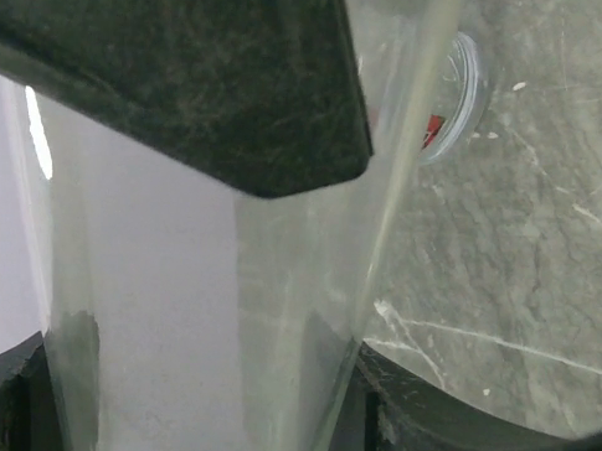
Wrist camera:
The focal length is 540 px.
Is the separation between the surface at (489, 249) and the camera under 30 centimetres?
no
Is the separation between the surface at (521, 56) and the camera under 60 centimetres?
yes
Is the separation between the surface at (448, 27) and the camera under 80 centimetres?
yes
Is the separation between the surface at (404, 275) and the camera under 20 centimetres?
no
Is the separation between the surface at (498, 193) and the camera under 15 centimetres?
no
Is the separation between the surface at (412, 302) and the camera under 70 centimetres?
yes
